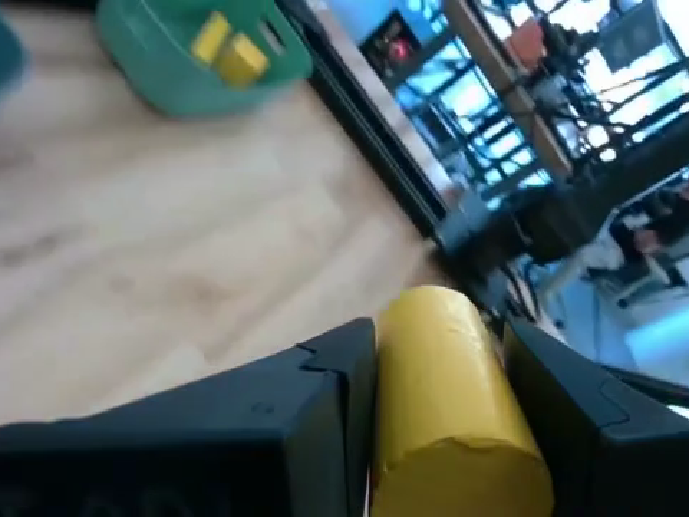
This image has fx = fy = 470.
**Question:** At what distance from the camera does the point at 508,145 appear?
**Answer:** 293.8 centimeters

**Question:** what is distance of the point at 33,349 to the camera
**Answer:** 22.6 centimeters

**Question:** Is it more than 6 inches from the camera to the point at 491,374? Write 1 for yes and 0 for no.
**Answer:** 0

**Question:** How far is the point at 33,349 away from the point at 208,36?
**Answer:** 27.9 centimeters

